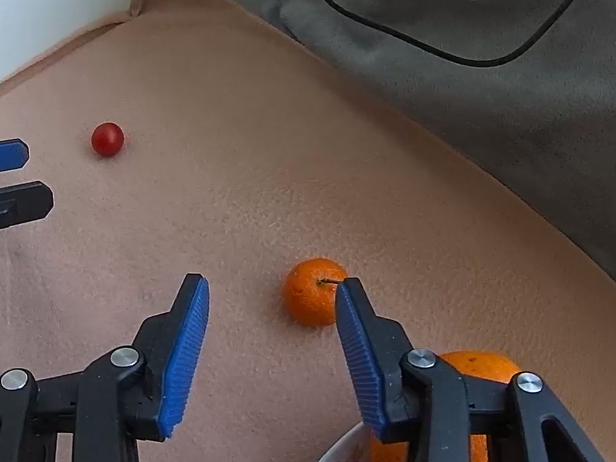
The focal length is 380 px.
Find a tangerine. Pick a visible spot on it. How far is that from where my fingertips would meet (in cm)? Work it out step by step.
Where the fingertips would meet: at (270, 295), depth ~ 12.9 cm
Tangerine: at (313, 298), depth ~ 18.4 cm
Forward = object depth - fingertip depth = 18.4 - 12.9 = 5.5 cm
Right of the fingertips ~ 2.2 cm
Down from the fingertips ~ 1.7 cm
Distance = sqrt(forward**2 + right**2 + down**2) = sqrt(5.5**2 + 2.2**2 + 1.7**2) = 6.2 cm
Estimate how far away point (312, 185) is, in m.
0.251
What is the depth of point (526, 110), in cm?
18.3
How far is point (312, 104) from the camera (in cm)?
29.1
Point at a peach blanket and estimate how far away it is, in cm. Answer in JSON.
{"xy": [388, 183], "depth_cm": 25.2}
